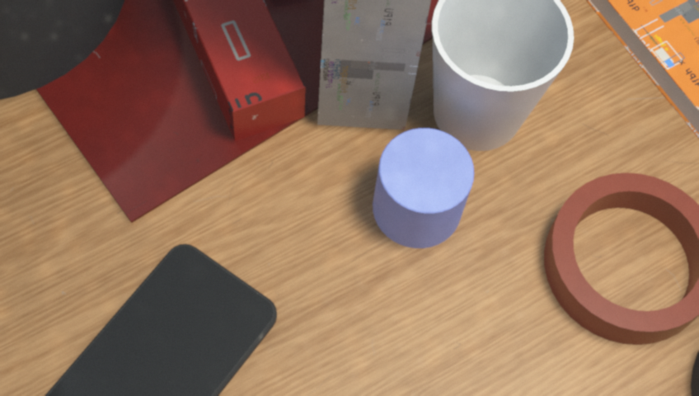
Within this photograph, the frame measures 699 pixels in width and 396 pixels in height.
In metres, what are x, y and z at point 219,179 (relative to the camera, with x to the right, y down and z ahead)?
(-0.080, -0.011, 0.695)

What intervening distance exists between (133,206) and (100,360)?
0.098m

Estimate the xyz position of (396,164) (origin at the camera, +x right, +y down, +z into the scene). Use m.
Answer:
(0.027, -0.019, 0.647)

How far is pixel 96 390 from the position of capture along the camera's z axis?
0.626 meters

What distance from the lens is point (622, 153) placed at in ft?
2.354

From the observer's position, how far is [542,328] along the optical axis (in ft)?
2.179

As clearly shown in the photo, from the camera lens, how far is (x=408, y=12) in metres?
0.598

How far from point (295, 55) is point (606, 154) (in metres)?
0.208

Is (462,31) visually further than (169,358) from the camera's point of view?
Yes

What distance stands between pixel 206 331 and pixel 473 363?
0.154 metres

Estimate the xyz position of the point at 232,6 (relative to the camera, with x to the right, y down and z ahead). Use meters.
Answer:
(-0.073, -0.119, 0.701)

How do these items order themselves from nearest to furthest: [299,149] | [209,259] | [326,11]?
[326,11] < [209,259] < [299,149]

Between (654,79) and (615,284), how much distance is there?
149 millimetres

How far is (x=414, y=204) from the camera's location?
0.637 m

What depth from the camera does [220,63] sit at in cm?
68.3

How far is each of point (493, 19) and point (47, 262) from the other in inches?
11.94

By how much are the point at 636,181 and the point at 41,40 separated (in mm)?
366

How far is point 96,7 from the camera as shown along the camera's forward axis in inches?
27.40

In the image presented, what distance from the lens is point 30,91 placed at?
2.331 feet

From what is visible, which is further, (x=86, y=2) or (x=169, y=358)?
(x=86, y=2)

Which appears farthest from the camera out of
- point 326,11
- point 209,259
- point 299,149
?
point 299,149

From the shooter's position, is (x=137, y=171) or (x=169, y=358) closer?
(x=169, y=358)

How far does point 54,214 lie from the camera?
0.679 metres
